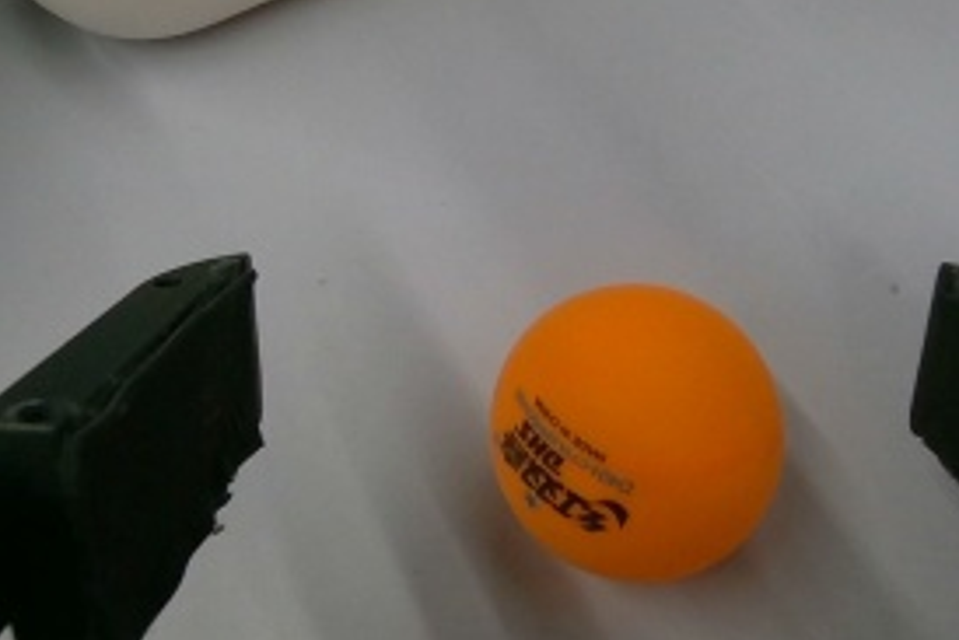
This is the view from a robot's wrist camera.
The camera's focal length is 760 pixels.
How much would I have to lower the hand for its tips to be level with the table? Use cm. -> 2.8 centimetres
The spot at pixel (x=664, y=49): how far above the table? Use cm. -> 0.0 centimetres
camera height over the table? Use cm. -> 12.8 centimetres
